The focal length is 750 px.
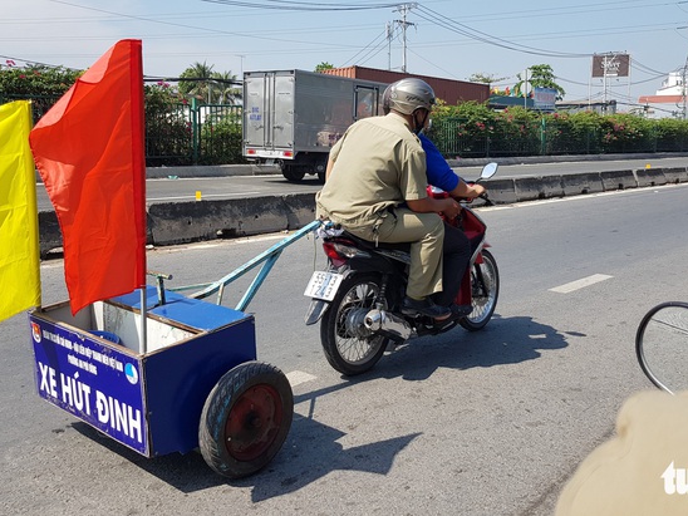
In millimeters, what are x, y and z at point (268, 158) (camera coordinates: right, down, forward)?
(-2223, -2903, 22029)

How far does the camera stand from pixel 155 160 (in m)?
22.5

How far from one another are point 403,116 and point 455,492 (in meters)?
2.36

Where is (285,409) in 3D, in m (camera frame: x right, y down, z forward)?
(-0.28, 0.72, 3.59)

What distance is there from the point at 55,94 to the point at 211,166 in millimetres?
5064

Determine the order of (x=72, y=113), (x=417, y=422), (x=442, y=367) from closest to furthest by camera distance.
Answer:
(x=72, y=113)
(x=417, y=422)
(x=442, y=367)

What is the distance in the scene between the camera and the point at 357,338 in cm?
487

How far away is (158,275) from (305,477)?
1.24 meters

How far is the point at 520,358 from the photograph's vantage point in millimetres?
5405

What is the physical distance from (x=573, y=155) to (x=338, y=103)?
76.0 feet

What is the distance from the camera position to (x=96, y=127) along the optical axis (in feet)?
9.94

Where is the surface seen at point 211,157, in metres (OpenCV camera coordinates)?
(-4.24, -3.22, 24.09)

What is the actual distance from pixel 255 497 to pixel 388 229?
6.30 feet

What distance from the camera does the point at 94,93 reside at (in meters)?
3.00

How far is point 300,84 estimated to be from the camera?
2085 cm

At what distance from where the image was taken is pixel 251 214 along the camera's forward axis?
10490 millimetres

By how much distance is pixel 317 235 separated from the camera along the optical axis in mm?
4835

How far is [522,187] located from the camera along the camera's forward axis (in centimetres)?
1628

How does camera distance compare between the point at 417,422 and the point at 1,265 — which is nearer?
the point at 1,265

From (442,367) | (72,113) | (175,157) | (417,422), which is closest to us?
(72,113)

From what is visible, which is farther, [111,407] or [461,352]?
[461,352]

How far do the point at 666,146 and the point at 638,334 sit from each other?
5092 cm

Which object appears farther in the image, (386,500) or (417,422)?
(417,422)
